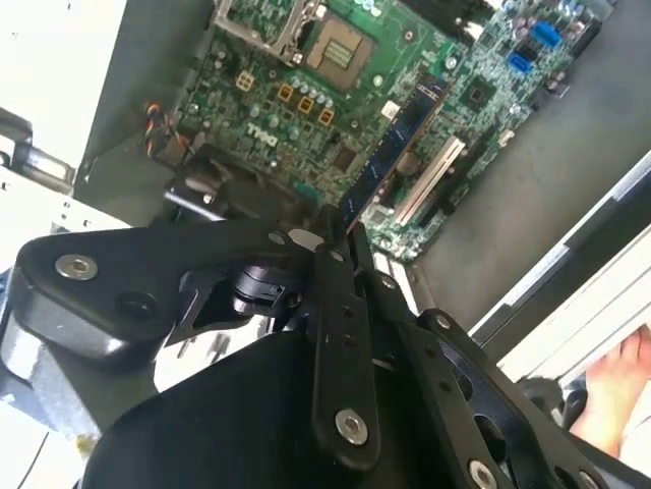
Tell me how far into the scene the ram at 402,137 sits, measured from the camera. (Unit: centimetres)
Answer: Approx. 14.3 centimeters.
Tell me how far into the scene the point at 241,133 sits, measured from the camera. (Unit: centimetres)
Answer: Approx. 33.5 centimeters.
Tell me how far into the scene the point at 362,411 sits, measured from the camera. (Unit: centimetres)
Answer: Approx. 6.6 centimeters.
Tell me how far into the scene the point at 564,154 sits, measured from the camera. (Unit: centimetres)
Answer: Approx. 27.8 centimeters.
Tell me how far into the scene the point at 77,118 sits, measured from the camera. (Unit: centimetres)
Answer: Approx. 18.7 centimeters.
Tell me how far into the scene the point at 476,51 sits, measured from the camera. (Unit: centimetres)
Answer: Approx. 30.5 centimeters.
whats closer to the camera the point at 422,164 or the point at 55,249
Answer: The point at 55,249.
How far from the ram at 402,137 is the point at 77,118 (centimetres)?
Answer: Approx. 15.2 centimeters.
